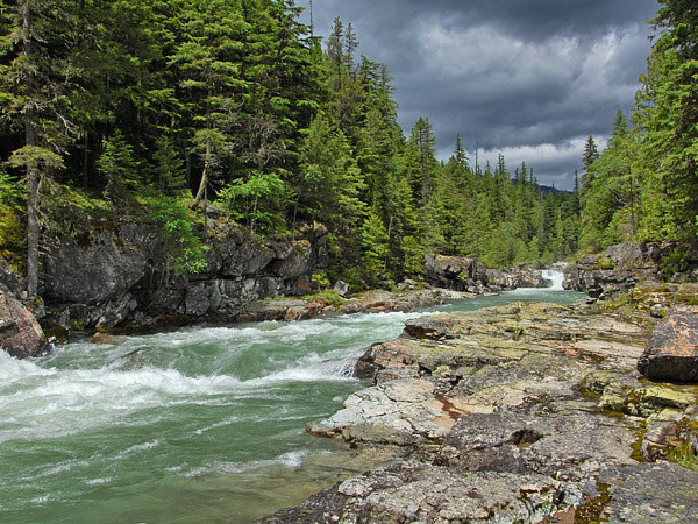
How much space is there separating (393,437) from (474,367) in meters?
4.12

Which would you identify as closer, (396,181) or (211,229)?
(211,229)

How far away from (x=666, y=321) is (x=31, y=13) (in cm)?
2273

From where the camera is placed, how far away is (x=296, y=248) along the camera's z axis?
27.5 m

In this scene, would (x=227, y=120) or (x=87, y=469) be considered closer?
(x=87, y=469)

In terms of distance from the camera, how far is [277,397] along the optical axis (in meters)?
10.2

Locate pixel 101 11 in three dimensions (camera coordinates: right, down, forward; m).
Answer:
(-11.36, -11.54, 18.03)

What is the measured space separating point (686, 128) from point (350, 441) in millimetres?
21234

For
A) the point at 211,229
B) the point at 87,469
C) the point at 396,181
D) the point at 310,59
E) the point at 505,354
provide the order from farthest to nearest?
the point at 396,181 > the point at 310,59 > the point at 211,229 > the point at 505,354 > the point at 87,469

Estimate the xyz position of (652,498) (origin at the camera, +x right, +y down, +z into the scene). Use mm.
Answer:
(2711, 2115, 3397)

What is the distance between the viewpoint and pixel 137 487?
575cm

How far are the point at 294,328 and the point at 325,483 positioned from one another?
45.8 feet

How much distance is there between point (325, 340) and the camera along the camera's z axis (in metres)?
16.5

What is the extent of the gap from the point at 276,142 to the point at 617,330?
22.9m

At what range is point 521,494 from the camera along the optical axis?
13.9 feet

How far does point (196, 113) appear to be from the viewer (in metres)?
26.5

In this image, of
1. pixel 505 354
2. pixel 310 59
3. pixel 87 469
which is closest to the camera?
pixel 87 469

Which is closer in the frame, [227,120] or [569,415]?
[569,415]

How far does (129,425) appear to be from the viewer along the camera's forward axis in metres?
8.26

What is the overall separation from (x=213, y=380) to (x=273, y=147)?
18818 millimetres

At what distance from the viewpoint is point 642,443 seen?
16.6 ft

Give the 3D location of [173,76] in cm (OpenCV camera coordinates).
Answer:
(-1138, -1209, 2542)

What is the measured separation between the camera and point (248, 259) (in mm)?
24016
